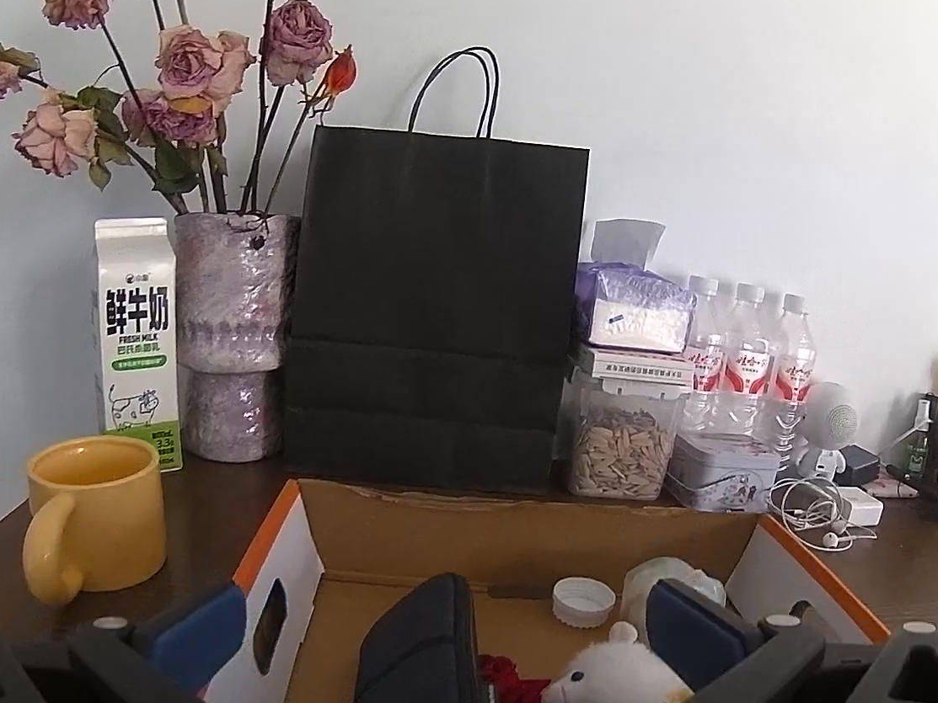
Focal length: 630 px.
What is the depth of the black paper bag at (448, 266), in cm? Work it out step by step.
Actual size ~ 25.0 cm
Edges: (299, 250), (573, 281)
Size in the image = sqrt((573 - 299)**2 + (281 - 250)**2) = 276 px
Distance = focal length * actual size / size in the image = 630 * 25.0 / 276 = 57.1 cm
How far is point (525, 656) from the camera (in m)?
0.356
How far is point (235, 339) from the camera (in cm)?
55.3
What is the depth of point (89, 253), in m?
0.638
